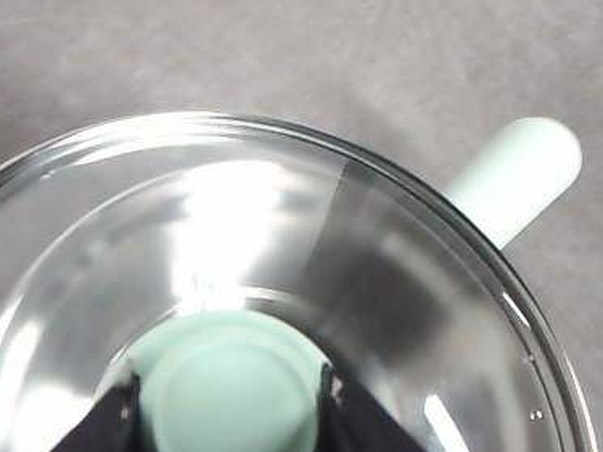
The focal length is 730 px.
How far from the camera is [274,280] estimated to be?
183 millimetres

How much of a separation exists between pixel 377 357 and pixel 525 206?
113 mm

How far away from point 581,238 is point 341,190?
264 millimetres

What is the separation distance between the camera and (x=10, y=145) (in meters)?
0.364

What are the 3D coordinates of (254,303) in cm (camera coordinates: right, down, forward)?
(-1.2, 1.9, 18.4)

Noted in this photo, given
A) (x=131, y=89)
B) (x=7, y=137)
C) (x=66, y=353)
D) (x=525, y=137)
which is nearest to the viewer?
(x=66, y=353)

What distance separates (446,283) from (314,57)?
269 millimetres

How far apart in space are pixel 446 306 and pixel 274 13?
11.57 inches

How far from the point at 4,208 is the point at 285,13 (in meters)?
0.299

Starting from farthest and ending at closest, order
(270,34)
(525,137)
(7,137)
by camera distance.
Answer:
1. (270,34)
2. (7,137)
3. (525,137)

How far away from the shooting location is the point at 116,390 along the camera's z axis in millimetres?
109

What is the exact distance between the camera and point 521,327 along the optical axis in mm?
171

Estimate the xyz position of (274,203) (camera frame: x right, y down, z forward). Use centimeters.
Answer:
(-0.7, -0.6, 18.0)

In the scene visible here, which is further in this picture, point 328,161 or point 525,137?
point 525,137

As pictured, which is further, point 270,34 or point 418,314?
point 270,34

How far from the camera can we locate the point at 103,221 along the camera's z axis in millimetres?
172

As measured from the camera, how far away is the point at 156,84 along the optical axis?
395mm

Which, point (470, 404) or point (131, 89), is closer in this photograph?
point (470, 404)

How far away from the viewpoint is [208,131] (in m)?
0.176

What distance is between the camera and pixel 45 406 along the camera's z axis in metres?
0.162

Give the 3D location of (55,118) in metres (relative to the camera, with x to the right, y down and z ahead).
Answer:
(-0.130, -0.057, 0.375)

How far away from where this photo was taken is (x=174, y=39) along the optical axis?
409mm

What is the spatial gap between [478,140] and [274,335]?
1.067ft
